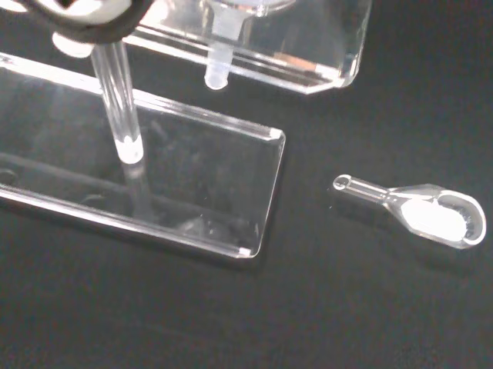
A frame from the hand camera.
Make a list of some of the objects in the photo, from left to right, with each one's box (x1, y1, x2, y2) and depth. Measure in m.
1. clear acrylic stand: [0, 53, 285, 258], 0.318 m
2. translucent plastic tube: [91, 42, 144, 165], 0.214 m
3. clear acrylic stand: [124, 0, 372, 94], 0.143 m
4. clear glass flask: [333, 175, 486, 249], 0.326 m

